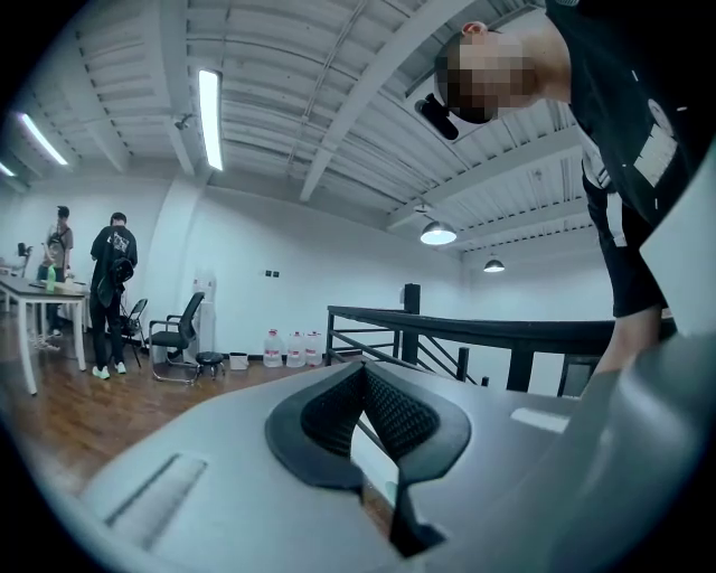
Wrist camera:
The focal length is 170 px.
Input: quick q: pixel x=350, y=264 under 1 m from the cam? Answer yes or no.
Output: no
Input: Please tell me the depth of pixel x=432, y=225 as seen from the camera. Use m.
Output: 1.79 m
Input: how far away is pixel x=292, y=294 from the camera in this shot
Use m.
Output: 2.25 m
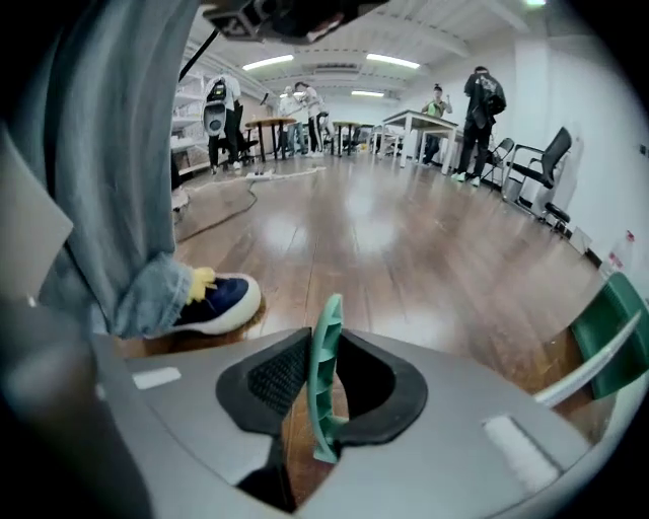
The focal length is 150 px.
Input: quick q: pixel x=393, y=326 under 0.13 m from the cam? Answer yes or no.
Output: no
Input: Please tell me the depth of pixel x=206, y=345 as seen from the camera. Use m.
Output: 0.17 m
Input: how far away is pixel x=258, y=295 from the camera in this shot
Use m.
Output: 0.21 m
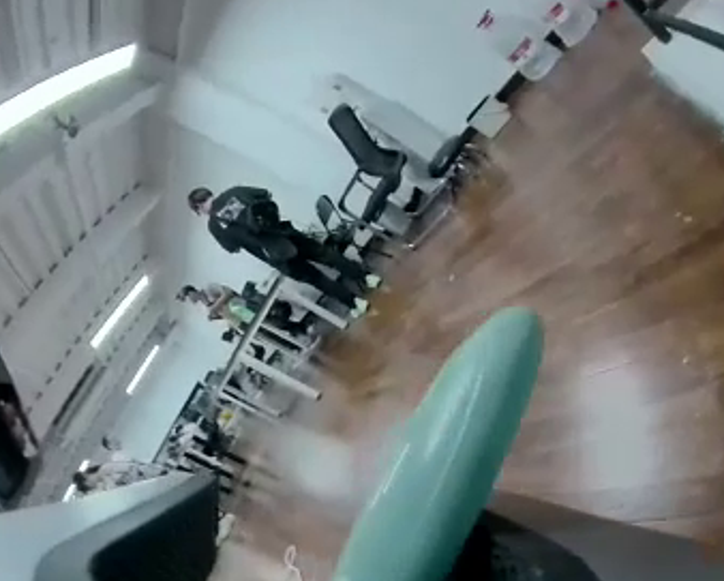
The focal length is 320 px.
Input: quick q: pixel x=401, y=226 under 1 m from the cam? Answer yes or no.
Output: no
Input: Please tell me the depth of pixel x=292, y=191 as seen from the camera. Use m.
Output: 2.70 m
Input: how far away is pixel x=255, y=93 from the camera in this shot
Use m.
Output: 2.19 m
